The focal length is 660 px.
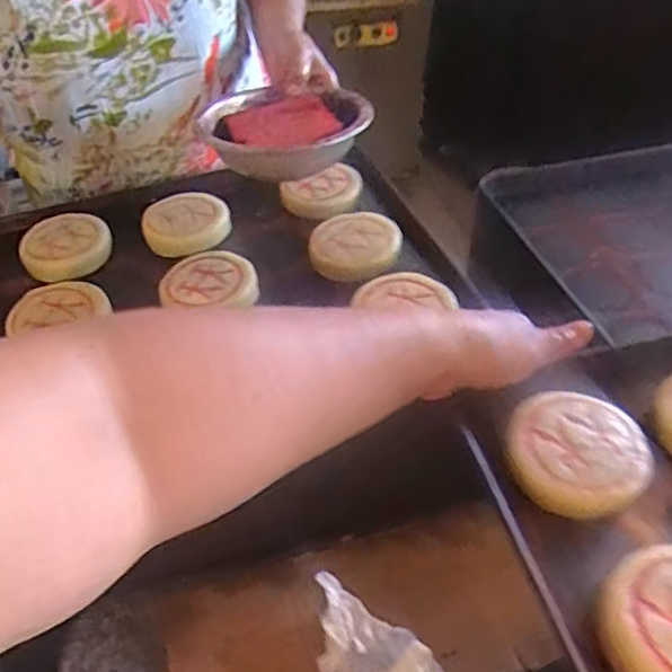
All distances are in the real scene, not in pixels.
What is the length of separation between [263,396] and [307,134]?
43.4cm

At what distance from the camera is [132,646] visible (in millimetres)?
640

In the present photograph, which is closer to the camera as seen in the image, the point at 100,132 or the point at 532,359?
the point at 532,359

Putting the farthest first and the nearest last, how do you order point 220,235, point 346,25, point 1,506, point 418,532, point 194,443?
point 346,25
point 220,235
point 418,532
point 194,443
point 1,506

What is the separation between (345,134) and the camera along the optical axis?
2.173 ft

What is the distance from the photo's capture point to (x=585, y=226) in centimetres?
86.0

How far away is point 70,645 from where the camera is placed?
0.642m

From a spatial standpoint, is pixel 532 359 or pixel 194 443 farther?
pixel 532 359

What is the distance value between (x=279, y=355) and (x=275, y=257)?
1.479 feet

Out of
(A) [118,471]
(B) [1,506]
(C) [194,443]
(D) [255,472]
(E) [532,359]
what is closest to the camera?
(B) [1,506]

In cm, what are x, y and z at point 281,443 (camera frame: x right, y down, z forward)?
(-2.9, 5.7, 34.9)

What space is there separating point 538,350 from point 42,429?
0.325 m

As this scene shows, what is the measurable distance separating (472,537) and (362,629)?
16.4 cm

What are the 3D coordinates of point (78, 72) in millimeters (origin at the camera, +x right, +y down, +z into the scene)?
(-296, -303, 763)

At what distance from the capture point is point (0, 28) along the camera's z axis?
0.716 m

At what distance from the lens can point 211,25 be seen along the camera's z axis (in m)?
0.815

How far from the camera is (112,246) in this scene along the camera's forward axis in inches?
29.79

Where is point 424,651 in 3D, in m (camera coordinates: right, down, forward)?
(0.077, 0.274, 0.576)

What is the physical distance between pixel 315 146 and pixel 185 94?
0.274 metres

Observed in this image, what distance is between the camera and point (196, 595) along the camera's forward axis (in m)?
0.669

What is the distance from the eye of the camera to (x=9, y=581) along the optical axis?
228mm

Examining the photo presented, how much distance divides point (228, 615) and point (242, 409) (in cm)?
42.0
